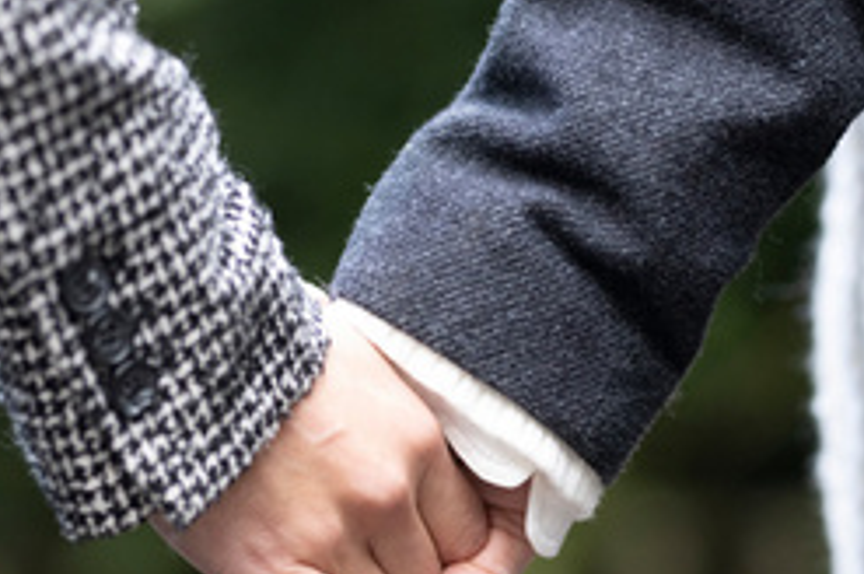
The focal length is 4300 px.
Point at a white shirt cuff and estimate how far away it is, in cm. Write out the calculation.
Pixel: (487, 432)
Opposite edges: (330, 299), (582, 519)
Size in pixels = sqrt((582 - 330)^2 + (519 - 299)^2) = 335 px
Actual size: about 11.5 cm
Depth = focal length * actual size / size in pixels = 4300 * 11.5 / 335 = 147.6 cm
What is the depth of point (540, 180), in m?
1.460
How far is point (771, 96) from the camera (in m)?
1.438
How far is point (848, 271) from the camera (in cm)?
162.3
